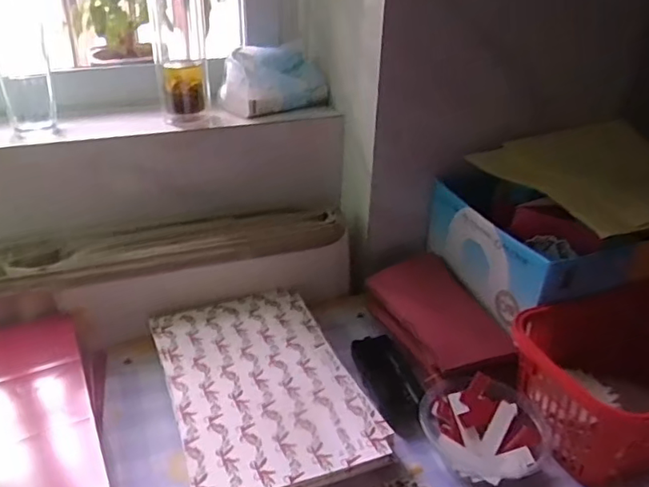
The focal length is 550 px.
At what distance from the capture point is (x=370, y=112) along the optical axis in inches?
26.51

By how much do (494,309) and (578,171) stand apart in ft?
0.658

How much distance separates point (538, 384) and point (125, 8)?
78.5 cm

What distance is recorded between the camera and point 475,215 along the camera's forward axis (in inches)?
25.67

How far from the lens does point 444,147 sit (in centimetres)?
73.1

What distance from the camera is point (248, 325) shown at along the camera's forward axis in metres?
0.651

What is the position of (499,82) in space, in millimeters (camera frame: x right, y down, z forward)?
(214, -197, 686)

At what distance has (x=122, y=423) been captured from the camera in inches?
22.46

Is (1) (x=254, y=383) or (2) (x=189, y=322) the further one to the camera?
(2) (x=189, y=322)

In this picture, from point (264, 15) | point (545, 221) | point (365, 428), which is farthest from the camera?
point (264, 15)

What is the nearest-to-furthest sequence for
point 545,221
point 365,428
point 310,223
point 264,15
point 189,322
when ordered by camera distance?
point 365,428
point 545,221
point 189,322
point 310,223
point 264,15

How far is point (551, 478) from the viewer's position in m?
0.534

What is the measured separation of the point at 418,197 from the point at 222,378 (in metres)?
0.364

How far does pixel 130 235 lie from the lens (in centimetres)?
68.2

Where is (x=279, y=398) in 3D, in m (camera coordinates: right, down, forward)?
(-0.045, 0.153, 0.550)

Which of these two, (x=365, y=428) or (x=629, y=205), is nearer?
(x=365, y=428)

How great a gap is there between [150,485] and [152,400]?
0.111 meters

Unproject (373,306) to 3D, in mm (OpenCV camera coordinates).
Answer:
(61, 79, 705)

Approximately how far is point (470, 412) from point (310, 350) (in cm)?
17.6

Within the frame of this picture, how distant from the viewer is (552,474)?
53.6 cm

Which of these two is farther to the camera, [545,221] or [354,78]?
[354,78]

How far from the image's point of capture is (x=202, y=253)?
69.0 cm

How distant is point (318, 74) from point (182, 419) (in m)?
0.479
